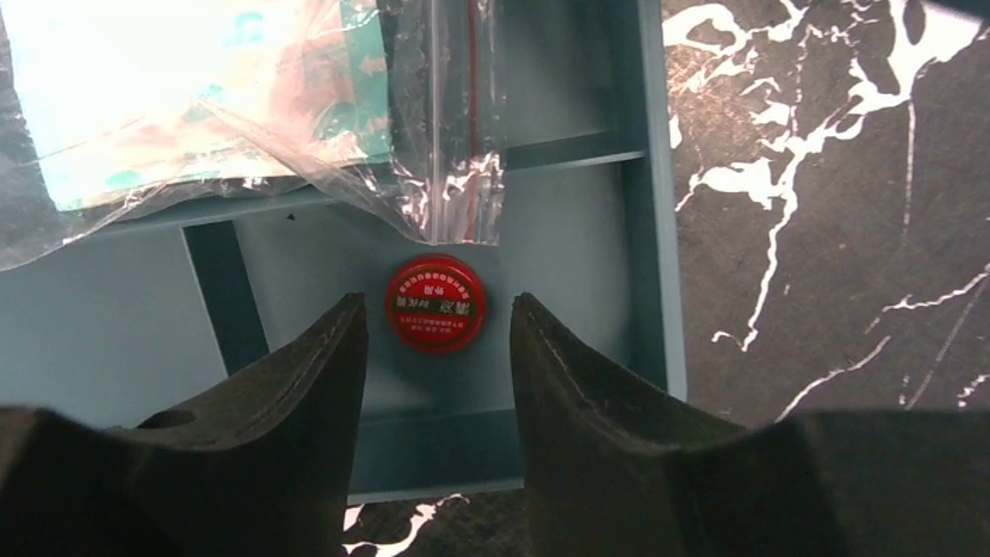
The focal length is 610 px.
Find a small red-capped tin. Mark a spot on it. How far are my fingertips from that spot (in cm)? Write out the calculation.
Where the fingertips would meet: pixel (436, 304), depth ≈ 14.9 cm
Small red-capped tin: pixel (436, 305), depth ≈ 15.7 cm
Forward = object depth - fingertip depth = 15.7 - 14.9 = 0.8 cm
Right of the fingertips ≈ 0.0 cm
Down from the fingertips ≈ 0.1 cm
Distance = sqrt(forward^2 + right^2 + down^2) = sqrt(0.8^2 + 0.0^2 + 0.1^2) = 0.8 cm
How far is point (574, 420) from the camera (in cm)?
7.4
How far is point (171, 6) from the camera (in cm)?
13.9
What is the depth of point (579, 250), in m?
0.158
